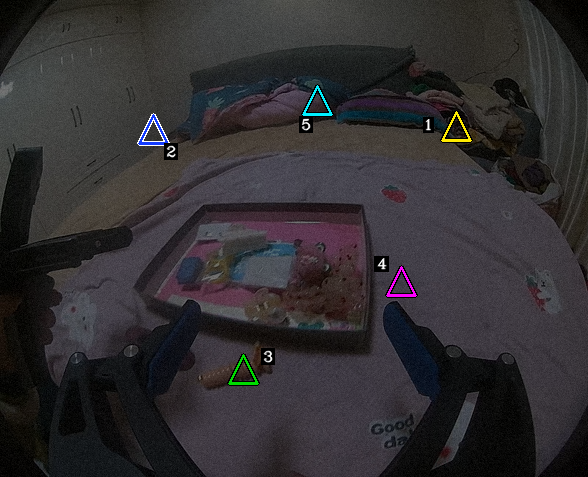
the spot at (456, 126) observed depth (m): 1.062
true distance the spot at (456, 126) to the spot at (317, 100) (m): 0.952
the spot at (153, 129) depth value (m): 2.190
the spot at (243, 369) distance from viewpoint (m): 0.193
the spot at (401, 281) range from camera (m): 0.263
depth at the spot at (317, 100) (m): 1.106
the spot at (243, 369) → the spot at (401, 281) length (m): 0.215
